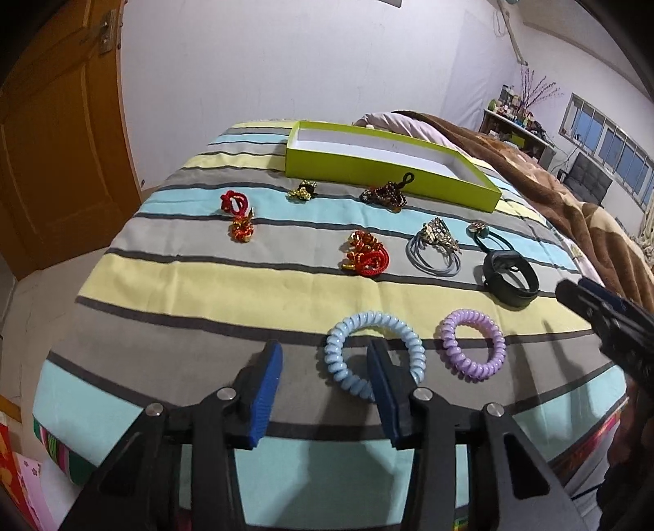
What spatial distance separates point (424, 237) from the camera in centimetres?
20.1

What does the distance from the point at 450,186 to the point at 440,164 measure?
0.152 metres

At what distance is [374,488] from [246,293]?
127 mm

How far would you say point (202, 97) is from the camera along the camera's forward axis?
0.846 metres

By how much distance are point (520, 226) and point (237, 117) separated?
1258 millimetres

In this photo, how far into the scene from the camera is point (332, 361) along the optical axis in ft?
0.389

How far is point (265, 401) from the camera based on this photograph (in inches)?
3.23

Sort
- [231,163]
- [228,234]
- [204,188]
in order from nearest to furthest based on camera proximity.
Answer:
[228,234], [204,188], [231,163]

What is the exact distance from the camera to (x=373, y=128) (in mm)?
684

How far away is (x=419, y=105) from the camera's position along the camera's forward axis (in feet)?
4.453

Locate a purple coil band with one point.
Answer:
(472, 343)

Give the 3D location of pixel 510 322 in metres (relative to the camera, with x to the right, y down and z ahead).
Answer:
(0.147, 0.033, 0.156)

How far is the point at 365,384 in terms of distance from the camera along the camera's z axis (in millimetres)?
113

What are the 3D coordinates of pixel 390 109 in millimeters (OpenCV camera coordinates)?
(437, -1113, 1316)

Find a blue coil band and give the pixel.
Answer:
(334, 353)

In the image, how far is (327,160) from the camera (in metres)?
0.237

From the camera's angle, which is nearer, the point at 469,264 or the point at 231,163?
the point at 469,264

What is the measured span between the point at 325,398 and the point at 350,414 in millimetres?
14

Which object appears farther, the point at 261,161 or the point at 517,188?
the point at 517,188
